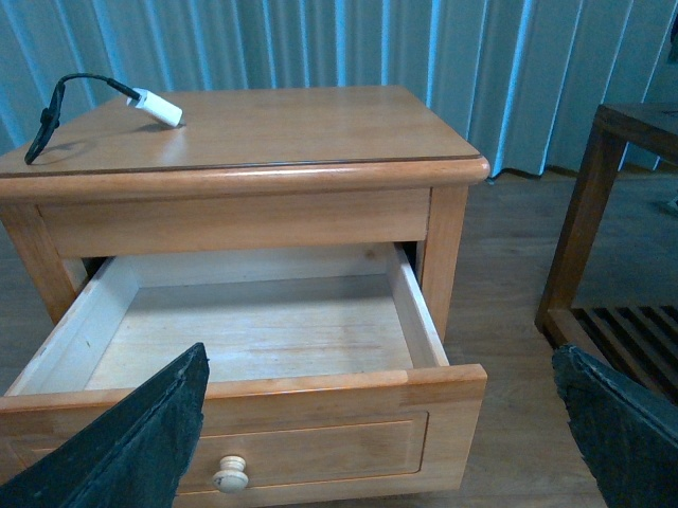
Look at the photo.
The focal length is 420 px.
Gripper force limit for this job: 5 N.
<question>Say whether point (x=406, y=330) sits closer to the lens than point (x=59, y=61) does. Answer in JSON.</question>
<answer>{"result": true}</answer>
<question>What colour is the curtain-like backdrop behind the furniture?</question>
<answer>It is blue.</answer>
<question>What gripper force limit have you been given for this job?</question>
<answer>5 N.</answer>
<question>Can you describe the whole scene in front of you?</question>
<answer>A wooden table with an open, empty drawer stands on a greyish-brown floor, and a white cylindrical object with a dark cable lies on its top. A darker piece of furniture with a slatted lower shelf is at the right, and a blue pleated backdrop hangs behind. Two dark gripper fingers reach in from the bottom of the view.</answer>
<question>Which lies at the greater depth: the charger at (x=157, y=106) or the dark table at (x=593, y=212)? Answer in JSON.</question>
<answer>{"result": "dark table"}</answer>
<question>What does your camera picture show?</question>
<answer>It shows a wooden piece of furniture with its drawer pulled open and a white object with a black cable resting on top.</answer>
